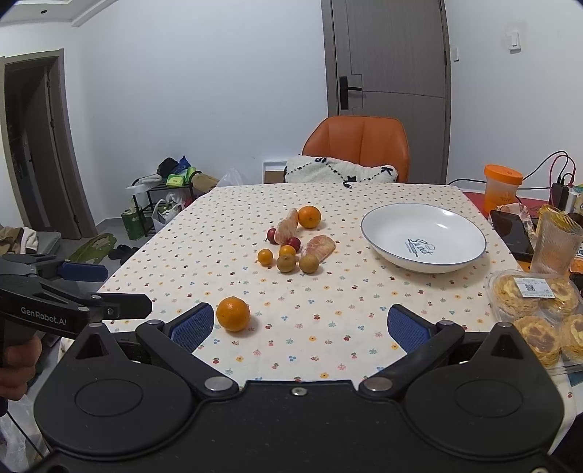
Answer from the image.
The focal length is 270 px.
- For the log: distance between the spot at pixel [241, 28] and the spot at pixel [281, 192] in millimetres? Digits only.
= 1646
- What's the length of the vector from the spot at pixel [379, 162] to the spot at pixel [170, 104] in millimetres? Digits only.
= 1729
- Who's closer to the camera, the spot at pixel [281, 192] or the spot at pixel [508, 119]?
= spot at pixel [281, 192]
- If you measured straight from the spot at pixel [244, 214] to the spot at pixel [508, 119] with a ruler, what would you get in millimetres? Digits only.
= 1269
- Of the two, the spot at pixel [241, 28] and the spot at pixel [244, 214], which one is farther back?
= spot at pixel [241, 28]
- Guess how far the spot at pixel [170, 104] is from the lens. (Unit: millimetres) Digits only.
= 1810
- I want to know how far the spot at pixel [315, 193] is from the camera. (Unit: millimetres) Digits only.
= 678
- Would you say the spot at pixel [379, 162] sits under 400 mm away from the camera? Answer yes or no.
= no
